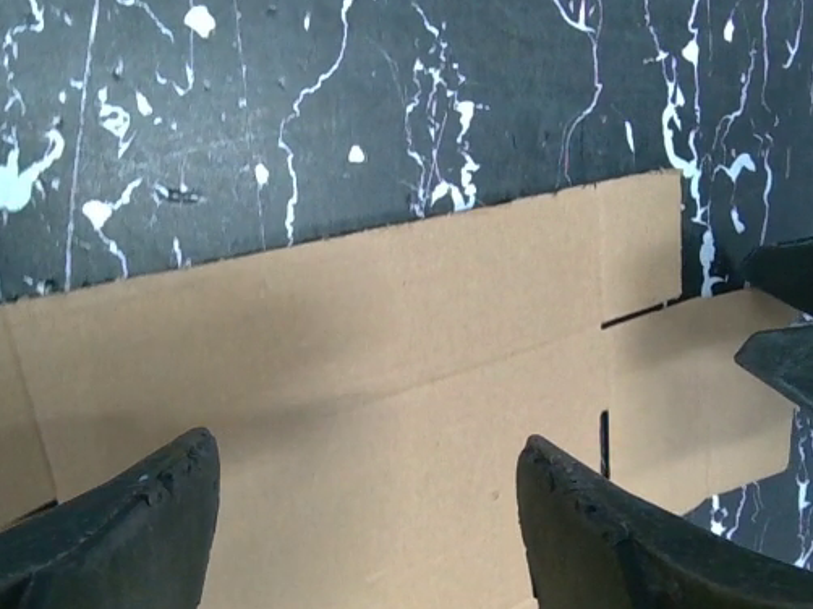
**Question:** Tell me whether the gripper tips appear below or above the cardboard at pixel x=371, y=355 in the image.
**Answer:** below

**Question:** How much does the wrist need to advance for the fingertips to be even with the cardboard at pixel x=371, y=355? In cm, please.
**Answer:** 4.6

